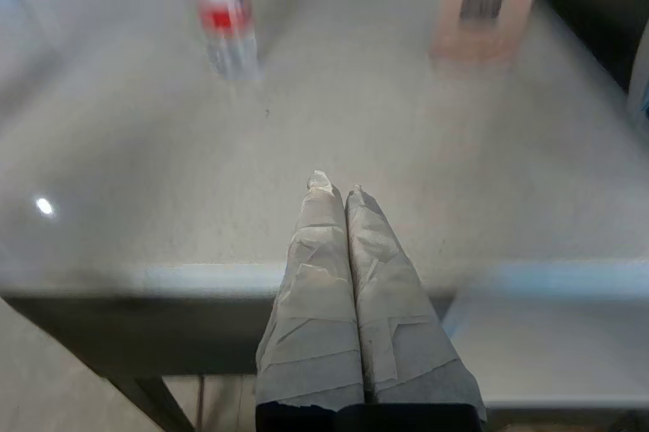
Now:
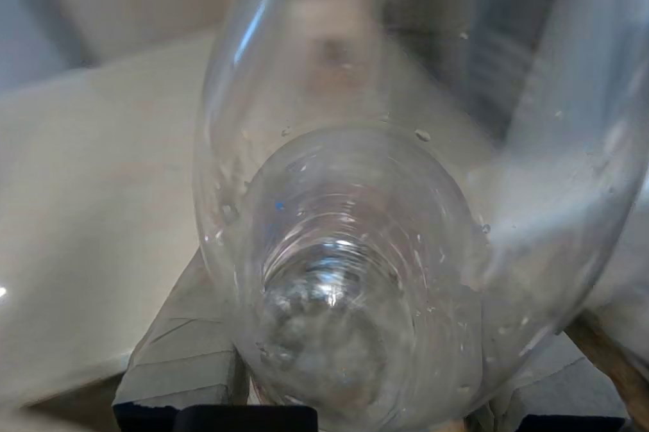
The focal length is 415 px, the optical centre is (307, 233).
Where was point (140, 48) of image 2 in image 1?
out of view
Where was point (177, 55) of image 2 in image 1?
out of view
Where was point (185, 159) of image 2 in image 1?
[274, 84]
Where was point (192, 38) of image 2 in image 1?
out of view
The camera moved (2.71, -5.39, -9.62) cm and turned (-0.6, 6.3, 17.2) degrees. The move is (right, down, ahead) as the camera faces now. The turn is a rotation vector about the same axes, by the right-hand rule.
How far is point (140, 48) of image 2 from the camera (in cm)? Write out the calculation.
In image 1: out of view, so can't triangulate
Estimated depth ≈ 76.5 cm
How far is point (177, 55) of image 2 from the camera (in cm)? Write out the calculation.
In image 1: out of view, so can't triangulate
Estimated depth ≈ 75.5 cm
